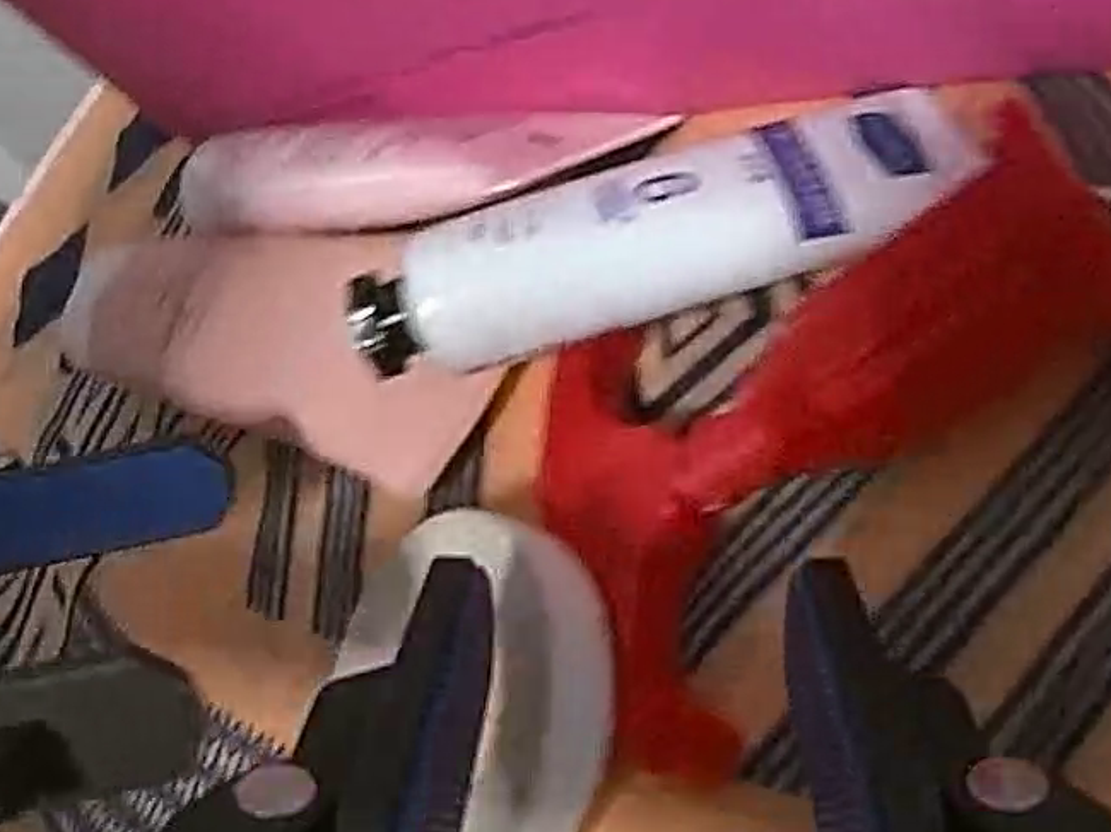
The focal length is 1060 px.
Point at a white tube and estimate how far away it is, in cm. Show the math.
Pixel: (641, 245)
Edge pixels: (641, 165), (684, 308)
Apparent size = sqrt((684 - 641)^2 + (308 - 165)^2) = 149 px
True size: about 2.3 cm
Distance = focal length * true size / apparent size = 1060 * 2.3 / 149 = 16.4 cm
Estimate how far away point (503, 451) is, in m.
0.18
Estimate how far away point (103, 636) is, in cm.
22.8
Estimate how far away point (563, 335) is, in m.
0.16
